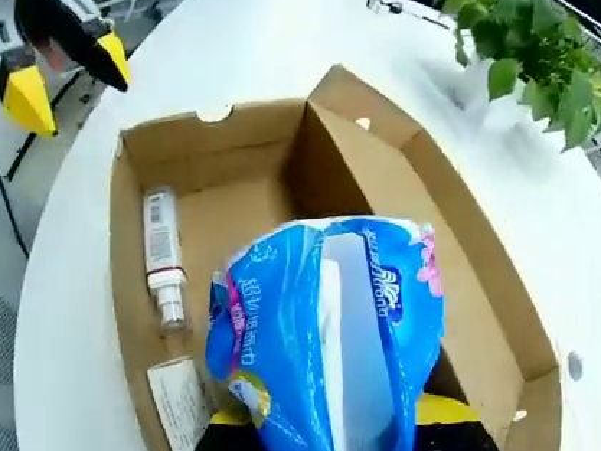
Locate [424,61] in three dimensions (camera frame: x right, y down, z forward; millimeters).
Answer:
(269, -394, 593)

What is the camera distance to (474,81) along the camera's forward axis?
42.5cm

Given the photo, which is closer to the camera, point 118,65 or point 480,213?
point 118,65

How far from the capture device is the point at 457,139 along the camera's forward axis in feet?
1.363

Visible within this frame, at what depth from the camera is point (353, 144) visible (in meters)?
0.231

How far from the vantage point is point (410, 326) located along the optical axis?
76mm

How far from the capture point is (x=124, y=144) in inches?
7.72

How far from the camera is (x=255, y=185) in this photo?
288mm

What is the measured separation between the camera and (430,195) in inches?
11.86

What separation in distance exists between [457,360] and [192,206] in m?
0.240

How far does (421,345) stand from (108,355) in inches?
8.75

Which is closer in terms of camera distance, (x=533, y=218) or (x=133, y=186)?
(x=133, y=186)

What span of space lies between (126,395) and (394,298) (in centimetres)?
20.7

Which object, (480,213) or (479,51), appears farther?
(479,51)

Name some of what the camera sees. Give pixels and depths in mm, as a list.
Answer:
- white carton (182,405): 125 mm
- bottle (162,258): 203 mm
- shoe box (216,193): 276 mm
- tissue pack (322,383): 66 mm

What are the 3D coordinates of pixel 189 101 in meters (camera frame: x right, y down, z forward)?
(-0.149, -0.165, 0.360)

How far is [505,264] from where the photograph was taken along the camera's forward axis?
0.772 ft

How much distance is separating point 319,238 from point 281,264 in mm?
13
